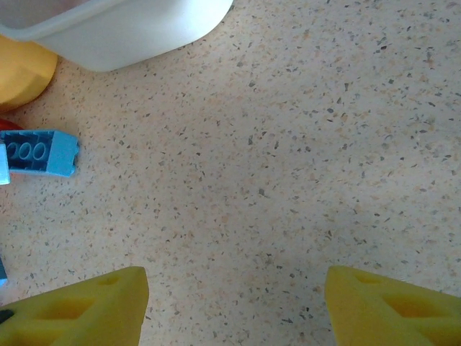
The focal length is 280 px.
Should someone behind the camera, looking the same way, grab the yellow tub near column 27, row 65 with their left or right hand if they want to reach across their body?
right
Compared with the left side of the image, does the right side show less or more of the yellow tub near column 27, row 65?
less
